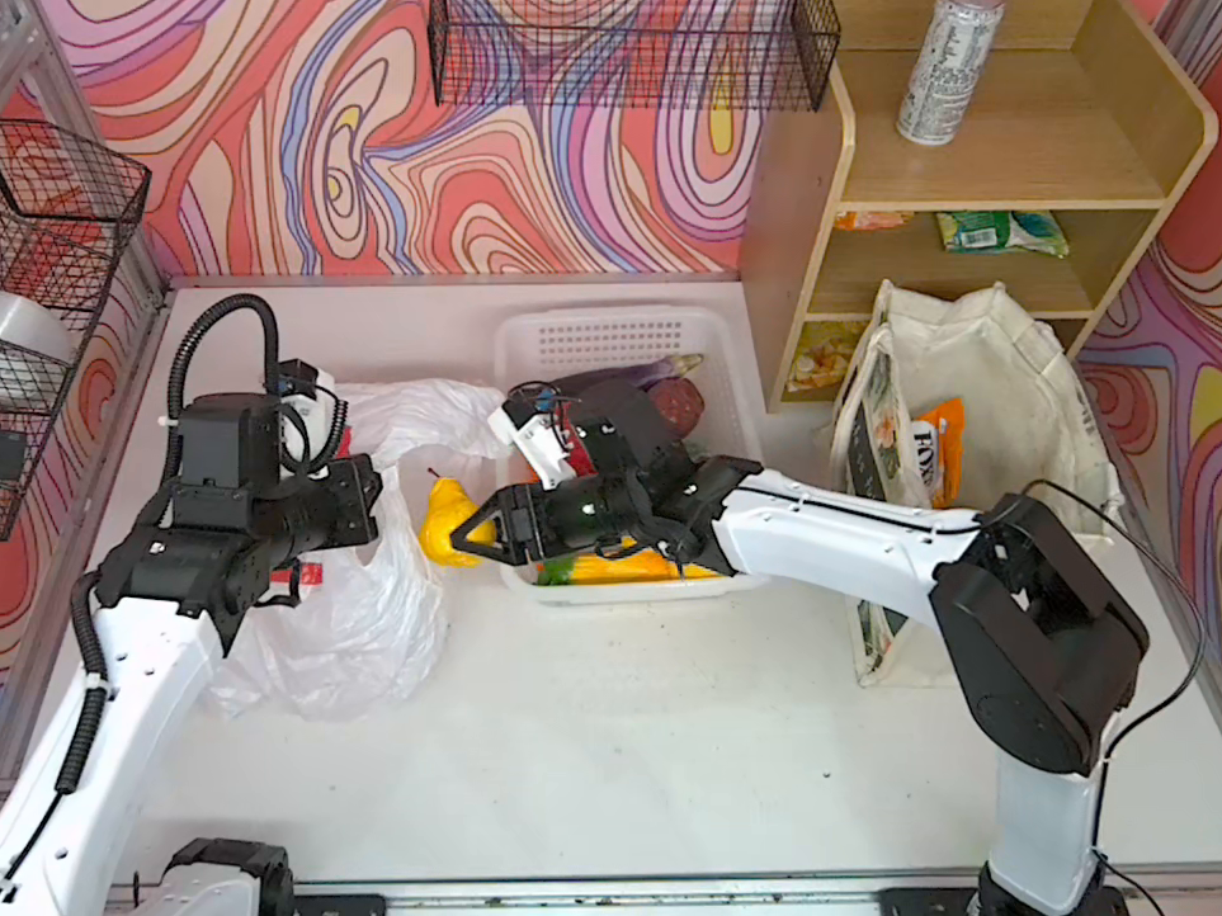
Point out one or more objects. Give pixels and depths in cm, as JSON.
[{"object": "wooden shelf unit", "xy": [835, 208], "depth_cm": 86.4}, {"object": "silver tape roll", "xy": [18, 317], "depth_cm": 74.9}]
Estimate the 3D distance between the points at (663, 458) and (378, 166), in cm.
62.1
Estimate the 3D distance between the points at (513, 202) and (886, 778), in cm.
77.4
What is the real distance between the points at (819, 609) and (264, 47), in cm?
84.2
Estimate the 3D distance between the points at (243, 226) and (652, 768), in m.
0.827
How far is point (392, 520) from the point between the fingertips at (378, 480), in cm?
4.2
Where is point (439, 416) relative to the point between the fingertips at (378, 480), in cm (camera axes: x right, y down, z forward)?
4.8, -5.3, 3.7
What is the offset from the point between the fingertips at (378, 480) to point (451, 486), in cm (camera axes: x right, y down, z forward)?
5.6, 1.3, 6.0
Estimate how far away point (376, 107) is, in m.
1.092
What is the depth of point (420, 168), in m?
1.154
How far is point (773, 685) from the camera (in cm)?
89.3
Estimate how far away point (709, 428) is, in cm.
106.2
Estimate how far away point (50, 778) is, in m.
0.445
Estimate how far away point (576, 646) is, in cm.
91.6
